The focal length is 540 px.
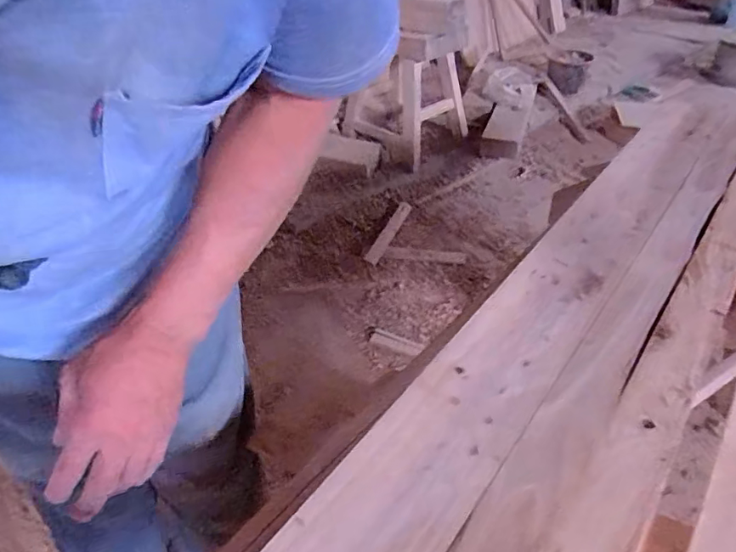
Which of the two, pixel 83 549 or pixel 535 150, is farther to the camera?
pixel 535 150

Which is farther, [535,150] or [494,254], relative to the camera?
[535,150]

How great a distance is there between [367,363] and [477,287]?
485 mm

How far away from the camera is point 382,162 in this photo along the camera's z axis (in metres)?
2.253

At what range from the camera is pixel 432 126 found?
2.469m

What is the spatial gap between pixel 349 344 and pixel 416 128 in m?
1.087

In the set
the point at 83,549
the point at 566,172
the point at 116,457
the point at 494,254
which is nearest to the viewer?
the point at 116,457

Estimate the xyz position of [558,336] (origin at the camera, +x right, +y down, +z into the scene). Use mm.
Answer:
(219, 70, 615)

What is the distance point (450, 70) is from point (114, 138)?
235.2 centimetres

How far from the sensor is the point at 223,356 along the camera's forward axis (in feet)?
1.950

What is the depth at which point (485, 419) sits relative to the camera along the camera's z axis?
0.530 m

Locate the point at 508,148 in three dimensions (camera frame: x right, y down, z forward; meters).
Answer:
(0.657, -0.597, 2.503)

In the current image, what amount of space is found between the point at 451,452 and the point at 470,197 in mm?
1881

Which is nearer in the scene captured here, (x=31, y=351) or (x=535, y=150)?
(x=31, y=351)

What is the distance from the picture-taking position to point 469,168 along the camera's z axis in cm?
241.1

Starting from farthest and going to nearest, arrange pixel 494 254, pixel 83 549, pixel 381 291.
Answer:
pixel 494 254
pixel 381 291
pixel 83 549

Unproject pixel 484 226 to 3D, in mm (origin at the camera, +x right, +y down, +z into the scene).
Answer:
(457, -196, 2113)

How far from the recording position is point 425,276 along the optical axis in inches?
70.60

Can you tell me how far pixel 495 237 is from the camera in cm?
204.5

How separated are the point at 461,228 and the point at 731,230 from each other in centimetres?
128.9

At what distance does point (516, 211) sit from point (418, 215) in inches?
16.38

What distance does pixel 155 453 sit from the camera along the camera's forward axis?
457 mm

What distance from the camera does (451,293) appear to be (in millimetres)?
1719
